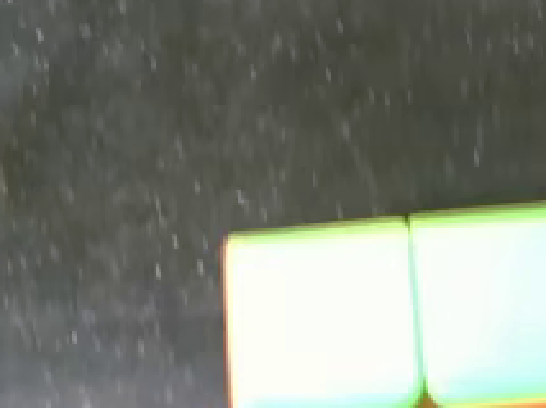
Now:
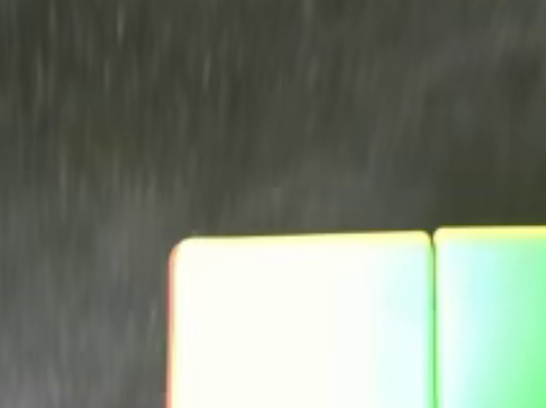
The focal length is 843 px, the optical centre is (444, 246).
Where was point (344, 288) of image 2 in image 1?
moved
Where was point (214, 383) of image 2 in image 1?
moved
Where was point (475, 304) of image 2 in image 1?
moved
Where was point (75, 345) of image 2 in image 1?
out of view
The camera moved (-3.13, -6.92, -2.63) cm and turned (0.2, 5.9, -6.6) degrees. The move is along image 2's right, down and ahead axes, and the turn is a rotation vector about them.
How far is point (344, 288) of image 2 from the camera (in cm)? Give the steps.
Match in image 1: it moved, so can't triangulate
Depth by eye ≈ 8.3 cm
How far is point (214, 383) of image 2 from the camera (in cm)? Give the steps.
Match in image 1: it moved, so can't triangulate
Depth by eye ≈ 8.2 cm
